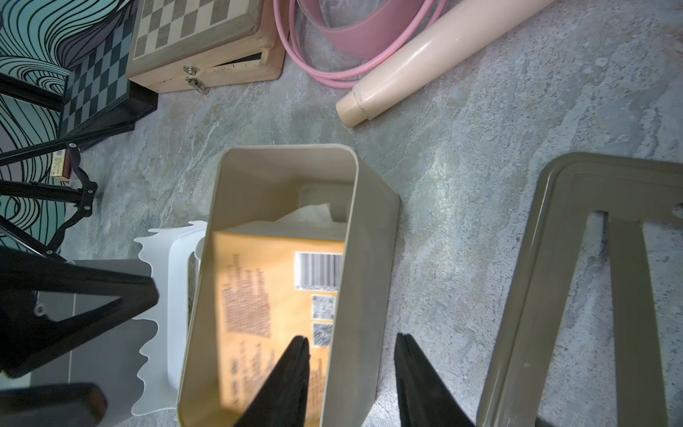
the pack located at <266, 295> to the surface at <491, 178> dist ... 172 mm.
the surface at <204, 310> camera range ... 166 mm.
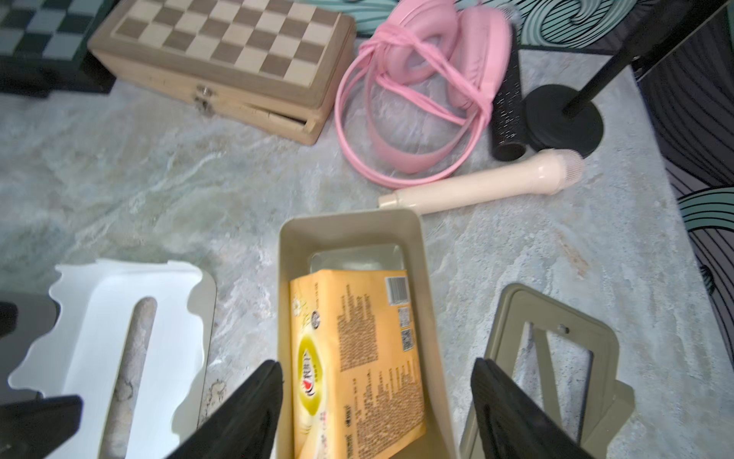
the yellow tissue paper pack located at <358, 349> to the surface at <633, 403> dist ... 286 mm.
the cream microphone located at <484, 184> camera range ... 293 mm.
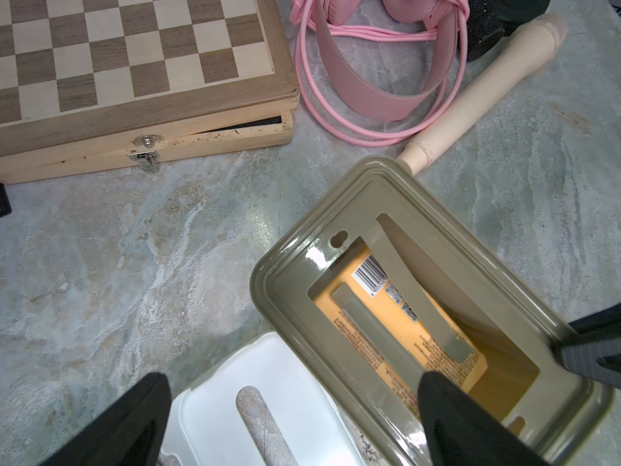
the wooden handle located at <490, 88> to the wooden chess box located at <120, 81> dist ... 353 mm.
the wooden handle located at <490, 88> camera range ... 283 mm.
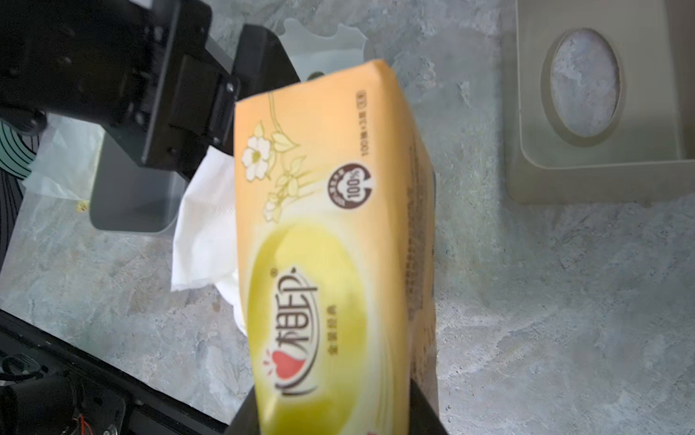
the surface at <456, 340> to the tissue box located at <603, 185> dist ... 138 mm.
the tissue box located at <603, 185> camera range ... 205 mm.
